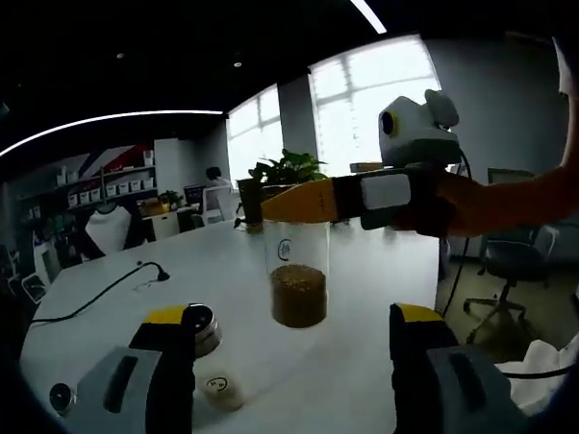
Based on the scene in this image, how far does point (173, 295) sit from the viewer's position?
1.264 feet

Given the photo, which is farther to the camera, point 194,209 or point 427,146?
point 194,209

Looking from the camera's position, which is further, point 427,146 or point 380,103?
point 380,103

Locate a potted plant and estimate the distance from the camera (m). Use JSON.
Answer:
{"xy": [286, 173], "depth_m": 0.888}

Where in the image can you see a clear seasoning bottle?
[299, 278]

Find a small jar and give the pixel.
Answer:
(62, 398)

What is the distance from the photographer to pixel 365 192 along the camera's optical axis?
0.12 meters

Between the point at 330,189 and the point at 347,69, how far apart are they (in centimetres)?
281.2

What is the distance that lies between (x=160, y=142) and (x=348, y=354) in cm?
551.0

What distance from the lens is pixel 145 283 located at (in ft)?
1.42

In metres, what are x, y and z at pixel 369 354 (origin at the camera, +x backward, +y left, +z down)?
(-0.196, -0.100, 0.173)

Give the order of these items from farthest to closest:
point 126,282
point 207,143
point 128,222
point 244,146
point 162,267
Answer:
point 207,143 > point 244,146 > point 128,222 > point 162,267 > point 126,282

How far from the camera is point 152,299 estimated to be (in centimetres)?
36.3

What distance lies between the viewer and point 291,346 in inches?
9.33

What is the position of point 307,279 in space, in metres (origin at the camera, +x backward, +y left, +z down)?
(-0.142, -0.013, 0.046)

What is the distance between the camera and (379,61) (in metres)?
1.73

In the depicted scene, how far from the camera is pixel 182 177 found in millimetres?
4554

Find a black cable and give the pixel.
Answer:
[105, 290]

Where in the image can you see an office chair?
(515, 269)

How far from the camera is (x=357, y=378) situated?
6.43 inches

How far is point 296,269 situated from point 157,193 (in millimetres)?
5047

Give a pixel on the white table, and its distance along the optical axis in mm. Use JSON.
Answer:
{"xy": [365, 278], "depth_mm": 391}

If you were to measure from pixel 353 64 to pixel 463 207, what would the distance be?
109.00 inches
